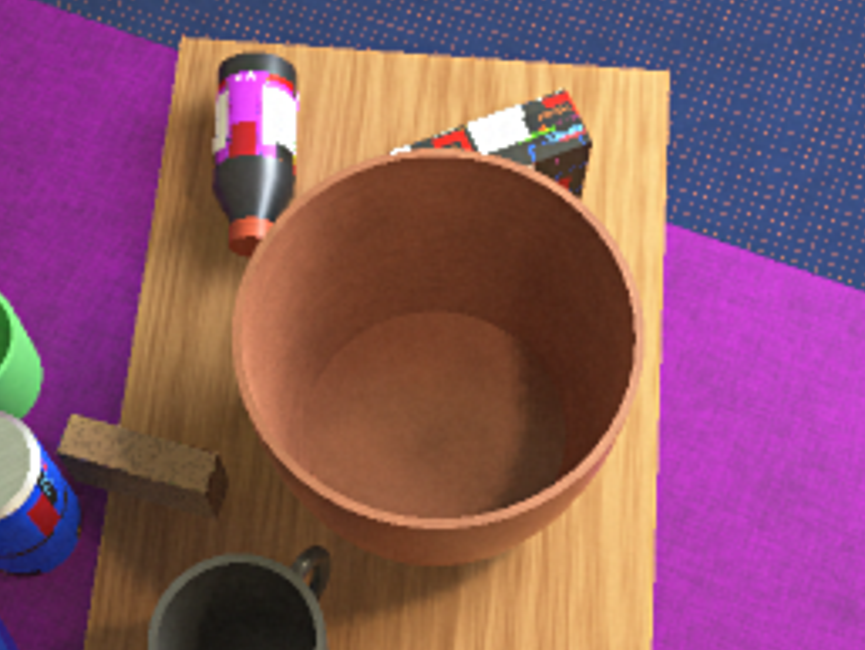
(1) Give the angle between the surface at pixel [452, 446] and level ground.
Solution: 0°.
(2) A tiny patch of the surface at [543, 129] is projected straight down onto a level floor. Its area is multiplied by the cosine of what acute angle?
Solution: 0°.
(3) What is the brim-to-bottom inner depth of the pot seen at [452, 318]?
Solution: 6.2 inches.
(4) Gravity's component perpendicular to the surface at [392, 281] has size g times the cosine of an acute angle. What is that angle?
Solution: 76°.
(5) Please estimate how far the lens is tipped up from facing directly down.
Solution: 24°.
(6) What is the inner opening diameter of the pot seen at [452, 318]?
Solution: 8.2 inches.
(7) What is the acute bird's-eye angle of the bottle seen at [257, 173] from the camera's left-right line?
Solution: 89°.
